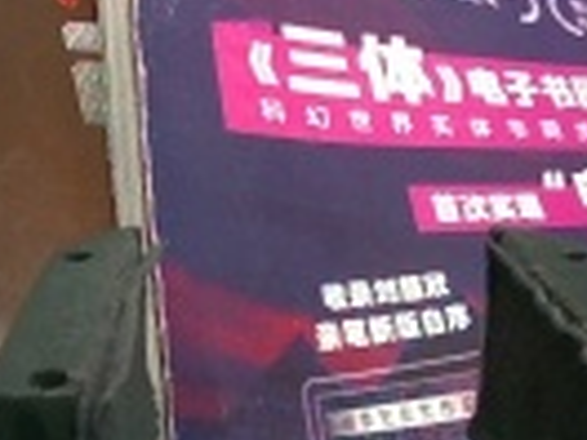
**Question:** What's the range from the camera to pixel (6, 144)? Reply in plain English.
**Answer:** About 15.1 centimetres from the camera.

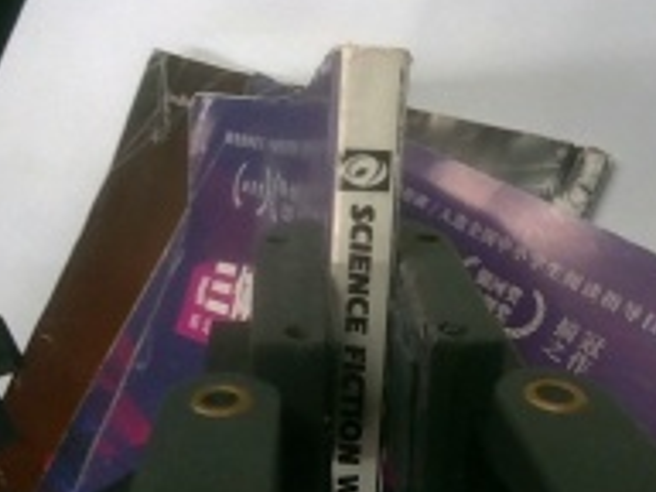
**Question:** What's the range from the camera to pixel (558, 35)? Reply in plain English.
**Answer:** About 22.5 centimetres from the camera.

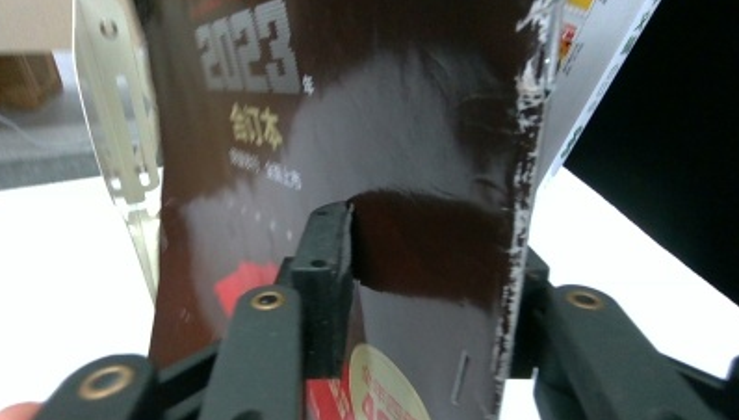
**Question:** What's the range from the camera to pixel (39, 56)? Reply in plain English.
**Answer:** About 151.8 centimetres from the camera.

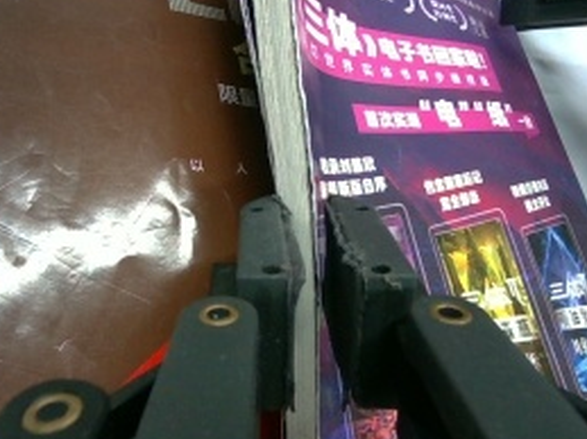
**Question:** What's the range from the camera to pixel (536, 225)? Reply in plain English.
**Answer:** About 18.8 centimetres from the camera.

